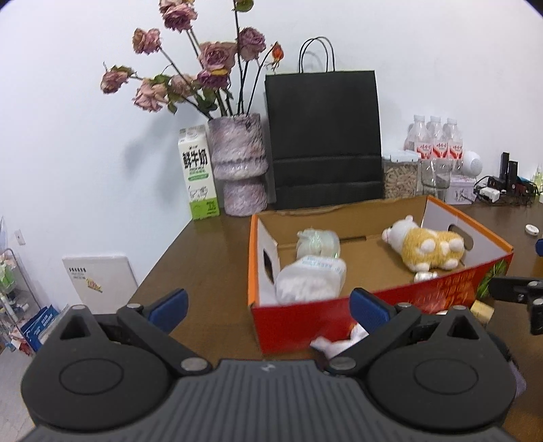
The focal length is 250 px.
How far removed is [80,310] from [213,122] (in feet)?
1.718

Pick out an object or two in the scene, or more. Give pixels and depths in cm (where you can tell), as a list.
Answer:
- yellow plush toy [424,250]: 29.0 cm
- small white paper wad [424,276]
- black paper bag [326,139]: 52.7 cm
- milk carton [199,173]: 59.0 cm

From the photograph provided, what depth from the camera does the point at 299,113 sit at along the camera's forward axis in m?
0.510

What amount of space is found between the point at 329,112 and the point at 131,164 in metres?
0.593

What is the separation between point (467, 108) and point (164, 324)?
889 millimetres

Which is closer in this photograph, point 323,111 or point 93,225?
point 323,111

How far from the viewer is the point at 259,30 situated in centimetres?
51.7

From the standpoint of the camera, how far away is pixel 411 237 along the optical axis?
12.19 inches

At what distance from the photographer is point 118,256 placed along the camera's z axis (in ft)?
2.692

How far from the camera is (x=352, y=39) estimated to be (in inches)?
19.97

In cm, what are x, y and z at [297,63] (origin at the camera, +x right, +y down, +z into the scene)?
(7.2, -42.1, 54.9)

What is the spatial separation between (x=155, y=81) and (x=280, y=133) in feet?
0.958

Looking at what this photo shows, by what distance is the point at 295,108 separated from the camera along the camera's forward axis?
1.664 ft

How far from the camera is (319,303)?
0.201 metres

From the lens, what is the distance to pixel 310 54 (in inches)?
21.23

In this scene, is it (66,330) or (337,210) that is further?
(337,210)

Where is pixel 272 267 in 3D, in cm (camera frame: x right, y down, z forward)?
(0.4, 5.3, 33.3)

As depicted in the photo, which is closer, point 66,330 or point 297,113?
point 66,330
